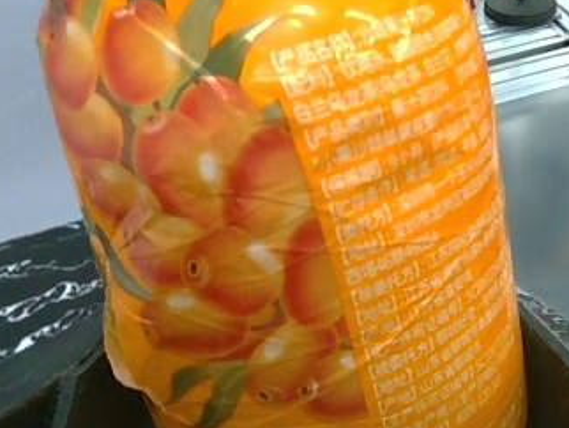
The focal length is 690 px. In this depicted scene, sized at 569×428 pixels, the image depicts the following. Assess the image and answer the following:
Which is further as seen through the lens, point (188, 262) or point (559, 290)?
point (559, 290)

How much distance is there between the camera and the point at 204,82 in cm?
7.2

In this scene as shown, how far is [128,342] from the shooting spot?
9.0 centimetres

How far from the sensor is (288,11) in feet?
0.24

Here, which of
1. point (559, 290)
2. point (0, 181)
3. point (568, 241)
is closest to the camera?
point (559, 290)

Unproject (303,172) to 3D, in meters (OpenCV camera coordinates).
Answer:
(0.002, -0.004, 0.074)

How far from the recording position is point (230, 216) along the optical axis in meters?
0.07

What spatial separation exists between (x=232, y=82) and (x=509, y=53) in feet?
3.29

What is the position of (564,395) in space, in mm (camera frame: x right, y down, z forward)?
(40, 26, 95)

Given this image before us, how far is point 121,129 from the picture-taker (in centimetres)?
7.7

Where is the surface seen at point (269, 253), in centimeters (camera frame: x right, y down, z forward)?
(-0.2, 0.4, 7.7)

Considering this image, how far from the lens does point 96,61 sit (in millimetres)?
77

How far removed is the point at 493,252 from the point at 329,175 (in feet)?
0.10

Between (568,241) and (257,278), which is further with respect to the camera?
(568,241)

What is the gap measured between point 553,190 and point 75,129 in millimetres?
761

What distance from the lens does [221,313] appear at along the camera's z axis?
0.08 meters

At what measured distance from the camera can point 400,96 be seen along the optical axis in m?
0.08

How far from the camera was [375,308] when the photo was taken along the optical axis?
3.20 inches

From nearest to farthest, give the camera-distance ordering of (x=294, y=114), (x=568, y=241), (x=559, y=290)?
(x=294, y=114)
(x=559, y=290)
(x=568, y=241)

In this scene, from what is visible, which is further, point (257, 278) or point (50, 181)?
point (50, 181)

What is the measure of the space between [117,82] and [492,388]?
65mm

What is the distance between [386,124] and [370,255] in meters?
0.01

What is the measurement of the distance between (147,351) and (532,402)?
2.45 inches
